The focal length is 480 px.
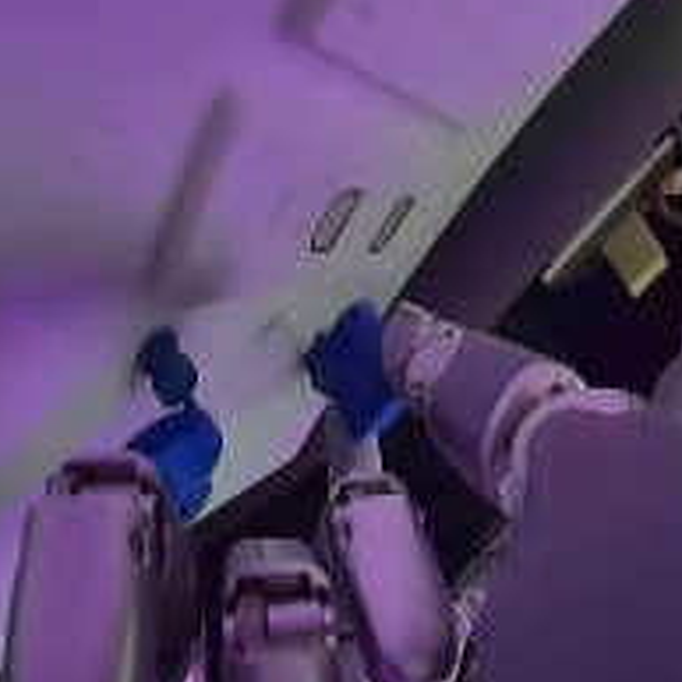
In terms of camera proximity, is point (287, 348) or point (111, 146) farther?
point (287, 348)

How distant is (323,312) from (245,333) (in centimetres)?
5.0

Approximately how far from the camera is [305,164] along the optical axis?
0.450ft

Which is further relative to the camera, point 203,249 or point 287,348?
point 287,348

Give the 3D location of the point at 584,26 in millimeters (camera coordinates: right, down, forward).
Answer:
(92, -113, 175)

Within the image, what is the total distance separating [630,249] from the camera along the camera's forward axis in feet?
5.492

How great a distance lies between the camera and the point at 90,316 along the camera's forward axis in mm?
115

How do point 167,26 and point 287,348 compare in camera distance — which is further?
point 287,348

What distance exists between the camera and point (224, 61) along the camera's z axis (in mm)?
100

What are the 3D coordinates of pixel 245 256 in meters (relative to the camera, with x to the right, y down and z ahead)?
(-0.029, -0.021, 0.147)

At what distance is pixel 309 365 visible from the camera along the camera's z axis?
0.247 meters

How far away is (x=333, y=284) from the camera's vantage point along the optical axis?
0.683ft

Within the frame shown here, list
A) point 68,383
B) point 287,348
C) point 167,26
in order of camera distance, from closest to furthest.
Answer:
1. point 167,26
2. point 68,383
3. point 287,348

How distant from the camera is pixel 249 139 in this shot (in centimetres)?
11.8

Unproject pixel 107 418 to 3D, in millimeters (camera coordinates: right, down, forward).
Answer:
(-74, 16, 147)

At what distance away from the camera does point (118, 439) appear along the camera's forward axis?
0.520ft

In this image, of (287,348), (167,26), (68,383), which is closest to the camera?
(167,26)

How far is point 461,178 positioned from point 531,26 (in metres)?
0.070

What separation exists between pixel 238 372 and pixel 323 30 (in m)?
0.120

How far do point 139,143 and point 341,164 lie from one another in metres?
0.066

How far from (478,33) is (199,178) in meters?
0.091

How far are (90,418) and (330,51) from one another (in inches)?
4.08

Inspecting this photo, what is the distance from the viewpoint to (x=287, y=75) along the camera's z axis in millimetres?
113
